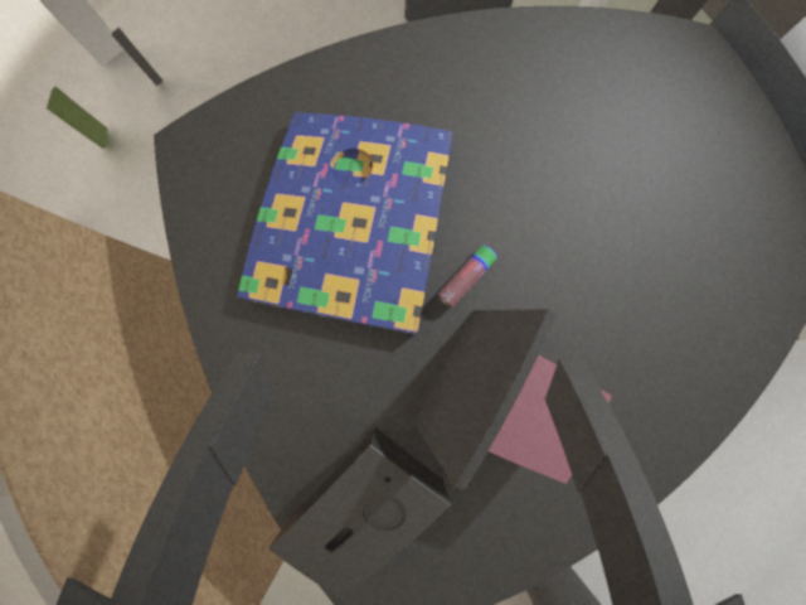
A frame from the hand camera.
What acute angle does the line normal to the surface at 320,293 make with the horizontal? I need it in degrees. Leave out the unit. 90
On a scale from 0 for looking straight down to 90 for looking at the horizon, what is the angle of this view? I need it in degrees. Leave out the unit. 6
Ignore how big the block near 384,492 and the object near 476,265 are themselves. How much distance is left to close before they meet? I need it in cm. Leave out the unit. 13
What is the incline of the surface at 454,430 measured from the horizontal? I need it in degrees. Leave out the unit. 80
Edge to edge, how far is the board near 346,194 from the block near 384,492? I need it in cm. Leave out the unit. 9
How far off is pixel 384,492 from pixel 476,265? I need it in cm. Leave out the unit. 21
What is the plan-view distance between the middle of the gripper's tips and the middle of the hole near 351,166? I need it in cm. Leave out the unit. 19
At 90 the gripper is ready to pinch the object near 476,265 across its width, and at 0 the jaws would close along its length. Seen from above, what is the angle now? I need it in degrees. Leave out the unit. 48
